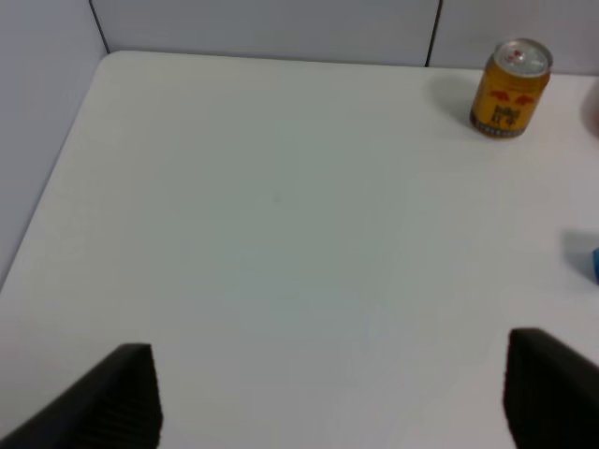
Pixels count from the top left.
the white worktop at pixel x=282, y=234 depth: 518 mm
camera range to point x=357, y=421: 415 mm
closer one (point x=17, y=351, point x=443, y=162): point x=17, y=351
point x=324, y=237 camera distance: 516 mm
front-most of point x=186, y=56, point x=66, y=175: point x=66, y=175
point x=443, y=162 ↔ the white worktop at pixel x=282, y=234 distance: 185 mm
